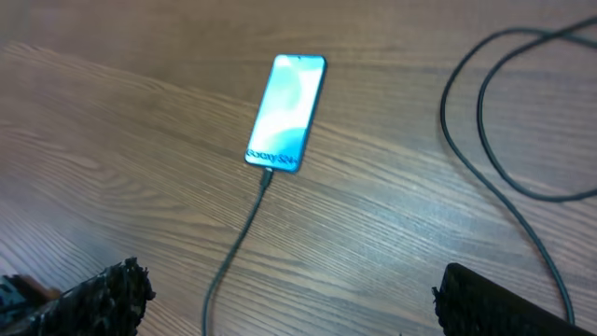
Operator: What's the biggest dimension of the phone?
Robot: 15.7 cm
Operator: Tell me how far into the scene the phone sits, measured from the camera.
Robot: 37.8 cm
